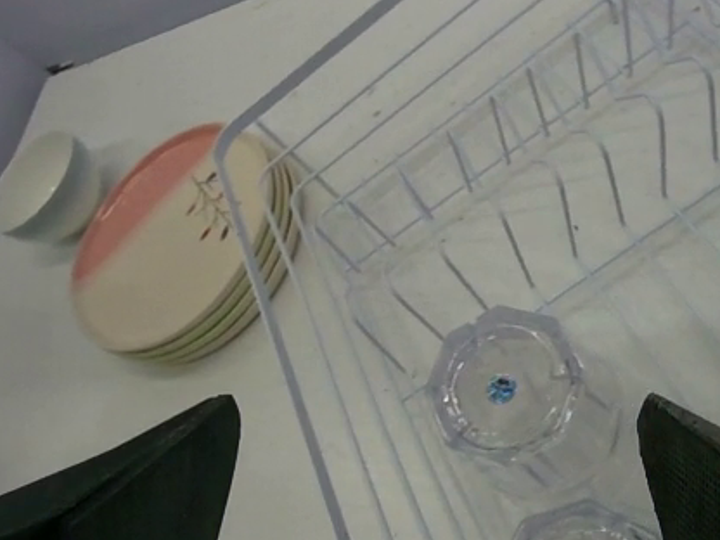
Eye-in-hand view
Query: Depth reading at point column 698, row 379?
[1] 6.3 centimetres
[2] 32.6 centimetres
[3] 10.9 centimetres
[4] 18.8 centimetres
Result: [2] 32.6 centimetres
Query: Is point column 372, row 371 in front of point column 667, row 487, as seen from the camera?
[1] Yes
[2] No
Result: [2] No
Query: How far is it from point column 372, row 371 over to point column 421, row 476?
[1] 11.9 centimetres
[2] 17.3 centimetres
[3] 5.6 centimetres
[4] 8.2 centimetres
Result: [4] 8.2 centimetres
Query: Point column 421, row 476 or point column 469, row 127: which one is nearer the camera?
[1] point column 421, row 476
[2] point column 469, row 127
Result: [1] point column 421, row 476
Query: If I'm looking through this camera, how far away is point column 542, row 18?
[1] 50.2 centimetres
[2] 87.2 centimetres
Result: [1] 50.2 centimetres
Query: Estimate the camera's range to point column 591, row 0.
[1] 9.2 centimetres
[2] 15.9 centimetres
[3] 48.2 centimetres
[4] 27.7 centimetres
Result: [3] 48.2 centimetres
